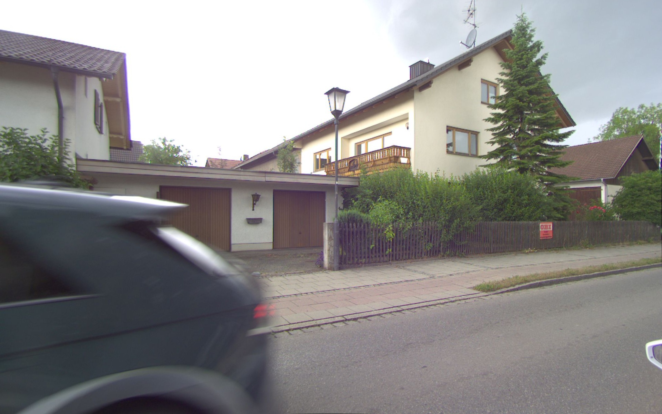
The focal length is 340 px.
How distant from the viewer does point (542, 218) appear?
13233 millimetres

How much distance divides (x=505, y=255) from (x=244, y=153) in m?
51.2

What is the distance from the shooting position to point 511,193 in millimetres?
12943

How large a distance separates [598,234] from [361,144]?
1324cm

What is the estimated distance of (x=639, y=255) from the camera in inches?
424

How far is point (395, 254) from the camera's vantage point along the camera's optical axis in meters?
9.38

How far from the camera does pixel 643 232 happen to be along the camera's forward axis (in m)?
17.5

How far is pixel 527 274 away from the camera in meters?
7.45

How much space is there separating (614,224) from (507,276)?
1294 centimetres

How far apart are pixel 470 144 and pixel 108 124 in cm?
1867

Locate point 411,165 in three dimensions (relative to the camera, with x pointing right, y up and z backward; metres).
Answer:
(3.58, 1.96, -15.60)

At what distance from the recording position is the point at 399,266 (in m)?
8.55

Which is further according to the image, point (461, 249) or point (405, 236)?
point (461, 249)

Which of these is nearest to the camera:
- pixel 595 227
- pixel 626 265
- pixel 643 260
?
pixel 626 265

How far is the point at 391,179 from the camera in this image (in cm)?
1216

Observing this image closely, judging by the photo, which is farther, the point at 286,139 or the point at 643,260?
the point at 286,139

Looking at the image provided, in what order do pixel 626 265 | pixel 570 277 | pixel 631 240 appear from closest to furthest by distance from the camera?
pixel 570 277 → pixel 626 265 → pixel 631 240

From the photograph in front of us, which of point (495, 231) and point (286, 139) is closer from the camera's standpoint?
point (495, 231)

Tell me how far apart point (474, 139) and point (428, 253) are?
1050 centimetres

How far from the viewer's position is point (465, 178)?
14.3 metres

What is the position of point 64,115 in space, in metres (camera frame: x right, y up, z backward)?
(-7.25, 2.44, -9.14)

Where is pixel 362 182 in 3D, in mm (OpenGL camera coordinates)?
(1133, 1000, -13060)

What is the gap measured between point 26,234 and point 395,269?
7384 mm
